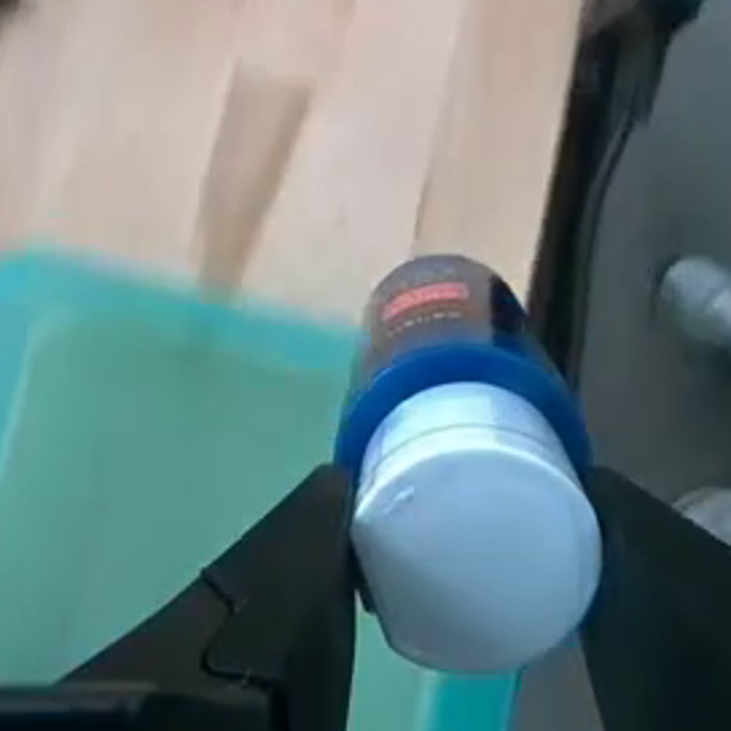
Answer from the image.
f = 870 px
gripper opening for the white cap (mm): 24
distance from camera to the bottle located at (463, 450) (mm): 88
